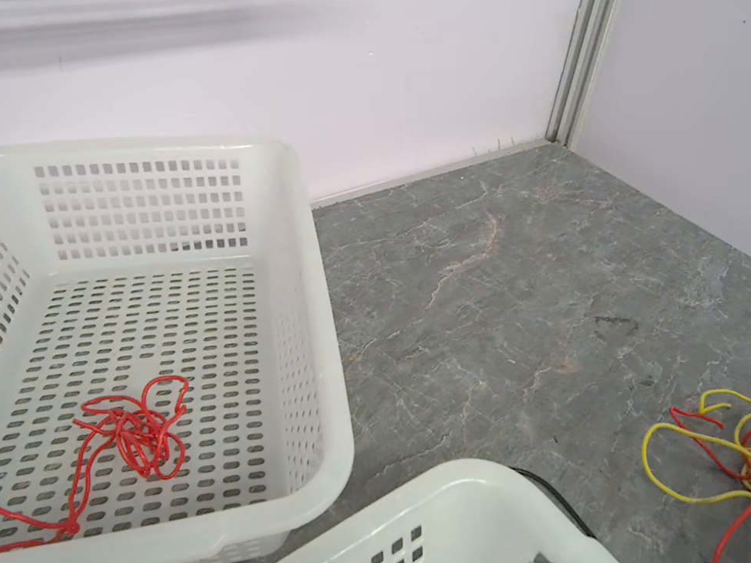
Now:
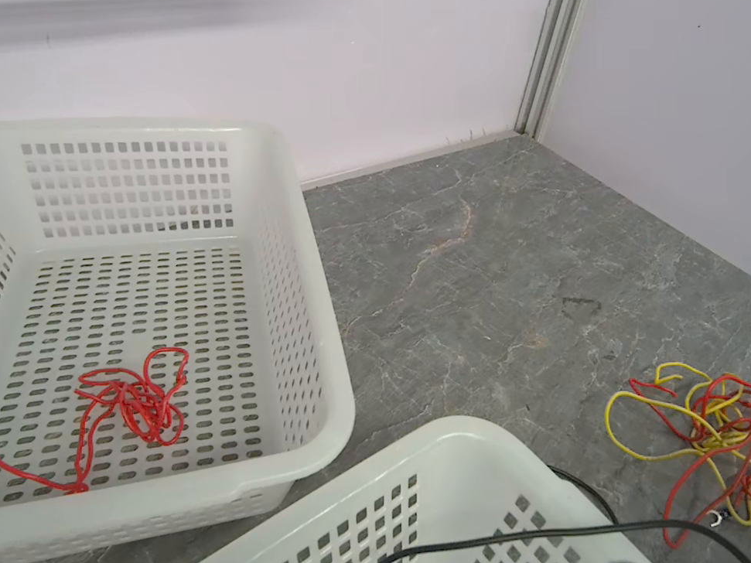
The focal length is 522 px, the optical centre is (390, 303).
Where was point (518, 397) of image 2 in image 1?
[545, 427]
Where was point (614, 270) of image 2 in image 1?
[653, 286]
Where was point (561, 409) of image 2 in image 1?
[593, 441]
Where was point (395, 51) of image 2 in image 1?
[416, 61]
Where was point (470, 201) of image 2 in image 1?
[496, 214]
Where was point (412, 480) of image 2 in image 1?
[416, 532]
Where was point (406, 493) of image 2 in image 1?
[409, 546]
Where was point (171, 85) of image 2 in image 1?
[185, 103]
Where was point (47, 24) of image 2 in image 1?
[59, 46]
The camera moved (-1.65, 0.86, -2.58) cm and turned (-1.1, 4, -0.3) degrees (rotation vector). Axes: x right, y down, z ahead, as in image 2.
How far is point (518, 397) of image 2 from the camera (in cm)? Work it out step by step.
Match in image 1: (545, 427)
Lens distortion: small, but non-square pixels can throw off triangulation
Estimated depth ≈ 43.1 cm
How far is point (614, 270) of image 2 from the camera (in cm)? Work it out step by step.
Match in image 1: (653, 286)
Lens distortion: small
Without the rotation = (653, 286) rotated by (1.1, -4, 0.3) degrees = (609, 278)
Parallax in y = 278 − 270 = 8 px, too small to triangulate
Estimated depth ≈ 57.3 cm
